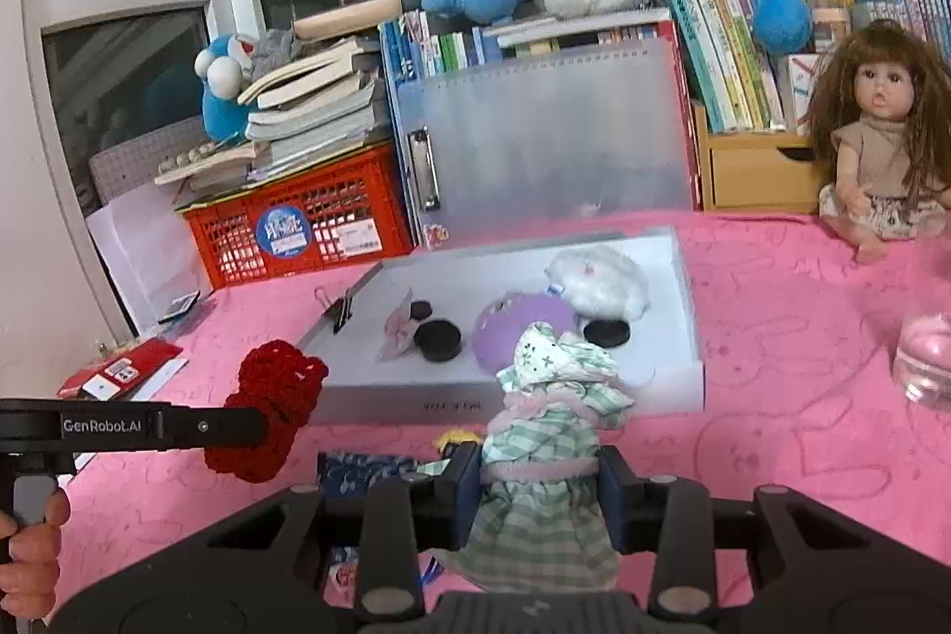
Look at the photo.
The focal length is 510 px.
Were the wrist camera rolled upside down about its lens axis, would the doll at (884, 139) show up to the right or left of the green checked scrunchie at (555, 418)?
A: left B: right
A
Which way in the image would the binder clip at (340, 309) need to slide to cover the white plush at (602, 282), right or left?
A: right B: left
A
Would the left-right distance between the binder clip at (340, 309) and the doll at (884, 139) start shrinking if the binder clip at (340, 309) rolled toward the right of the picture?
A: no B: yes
B
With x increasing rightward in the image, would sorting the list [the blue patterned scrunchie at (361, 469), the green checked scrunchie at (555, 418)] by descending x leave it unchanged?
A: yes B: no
B
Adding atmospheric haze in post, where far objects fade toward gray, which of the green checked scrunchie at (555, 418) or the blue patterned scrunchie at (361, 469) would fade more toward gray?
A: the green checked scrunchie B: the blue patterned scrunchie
B
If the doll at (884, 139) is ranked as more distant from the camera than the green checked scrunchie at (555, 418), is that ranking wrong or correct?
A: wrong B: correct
B
